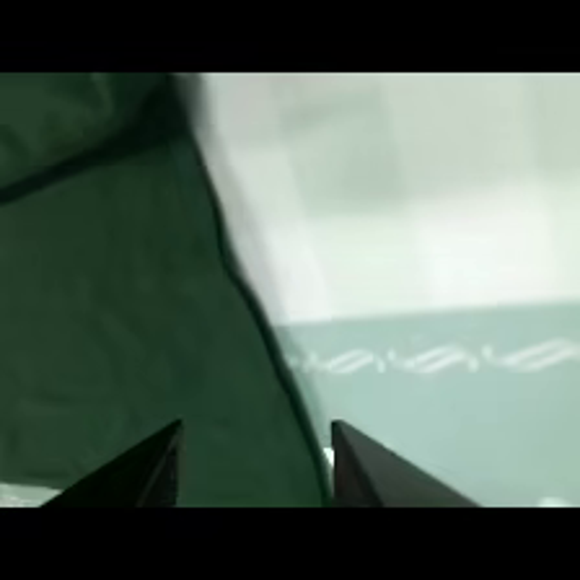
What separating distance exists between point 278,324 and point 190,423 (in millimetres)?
97

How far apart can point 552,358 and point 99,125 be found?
0.21 meters

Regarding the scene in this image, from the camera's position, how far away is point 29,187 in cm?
31.6

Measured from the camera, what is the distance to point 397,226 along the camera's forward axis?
21.7 centimetres

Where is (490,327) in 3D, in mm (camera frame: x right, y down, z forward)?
(86, 2, 214)

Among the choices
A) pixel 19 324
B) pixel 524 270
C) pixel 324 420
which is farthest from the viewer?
pixel 19 324

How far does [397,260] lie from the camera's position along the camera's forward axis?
0.22 meters

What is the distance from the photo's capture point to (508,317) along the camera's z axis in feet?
0.69

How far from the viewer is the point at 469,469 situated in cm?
24.2

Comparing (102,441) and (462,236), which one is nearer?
(462,236)

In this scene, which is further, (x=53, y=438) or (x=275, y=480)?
(x=53, y=438)

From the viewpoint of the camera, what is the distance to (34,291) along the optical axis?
355 mm

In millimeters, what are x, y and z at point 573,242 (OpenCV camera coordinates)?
(101, -25, 188)

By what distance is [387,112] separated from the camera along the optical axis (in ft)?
0.66

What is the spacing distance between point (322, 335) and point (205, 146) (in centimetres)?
9.3

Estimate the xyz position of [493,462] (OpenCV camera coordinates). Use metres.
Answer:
(0.095, 0.055, 0.235)

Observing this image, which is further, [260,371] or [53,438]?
[53,438]

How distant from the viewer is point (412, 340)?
23.3 cm

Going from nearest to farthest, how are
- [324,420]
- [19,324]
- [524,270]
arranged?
1. [524,270]
2. [324,420]
3. [19,324]

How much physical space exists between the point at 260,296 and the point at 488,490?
0.407 feet

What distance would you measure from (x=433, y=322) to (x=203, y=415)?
145 mm

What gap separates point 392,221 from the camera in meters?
0.22
